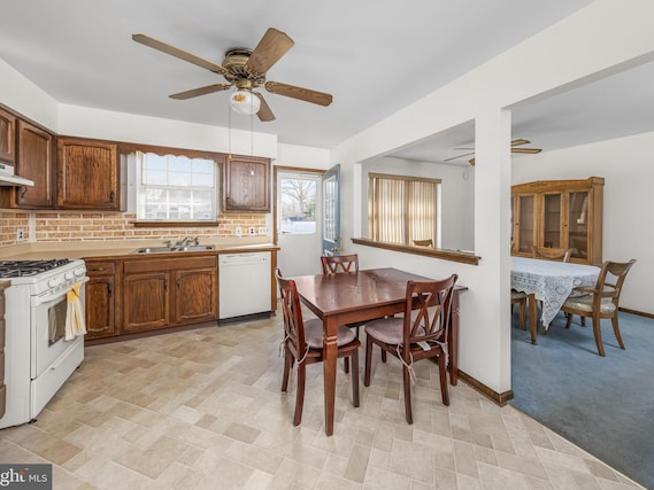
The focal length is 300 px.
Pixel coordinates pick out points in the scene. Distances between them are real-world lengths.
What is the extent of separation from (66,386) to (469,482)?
2864 mm

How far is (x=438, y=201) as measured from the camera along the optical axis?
5618 millimetres

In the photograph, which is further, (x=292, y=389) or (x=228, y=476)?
(x=292, y=389)

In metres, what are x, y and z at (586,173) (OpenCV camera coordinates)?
(4.00, -1.10, 4.35)

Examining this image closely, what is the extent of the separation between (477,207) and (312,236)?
3.06m

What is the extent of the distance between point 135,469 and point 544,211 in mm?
5547

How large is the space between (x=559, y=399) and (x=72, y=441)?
316cm

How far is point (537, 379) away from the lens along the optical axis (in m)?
2.33

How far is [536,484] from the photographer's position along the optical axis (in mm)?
1382

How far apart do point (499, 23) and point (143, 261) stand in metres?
3.64

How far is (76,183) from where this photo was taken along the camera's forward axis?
324 centimetres

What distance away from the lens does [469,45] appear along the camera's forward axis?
6.42 feet

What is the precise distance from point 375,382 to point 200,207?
3.12 m

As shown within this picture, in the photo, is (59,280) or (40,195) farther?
(40,195)

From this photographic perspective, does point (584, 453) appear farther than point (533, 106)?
No

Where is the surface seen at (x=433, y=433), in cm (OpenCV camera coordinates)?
(65, 114, 176)

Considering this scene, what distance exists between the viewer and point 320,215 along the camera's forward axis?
4.98m

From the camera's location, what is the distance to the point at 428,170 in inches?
216

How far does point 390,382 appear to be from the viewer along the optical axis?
7.68 ft

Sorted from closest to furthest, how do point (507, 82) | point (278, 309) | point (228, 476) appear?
point (228, 476) < point (507, 82) < point (278, 309)

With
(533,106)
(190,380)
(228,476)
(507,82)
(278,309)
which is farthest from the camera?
(278,309)

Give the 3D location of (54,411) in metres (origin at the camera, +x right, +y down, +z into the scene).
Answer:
(-1.81, 1.11, 2.06)

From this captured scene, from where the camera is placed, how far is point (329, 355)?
175 cm
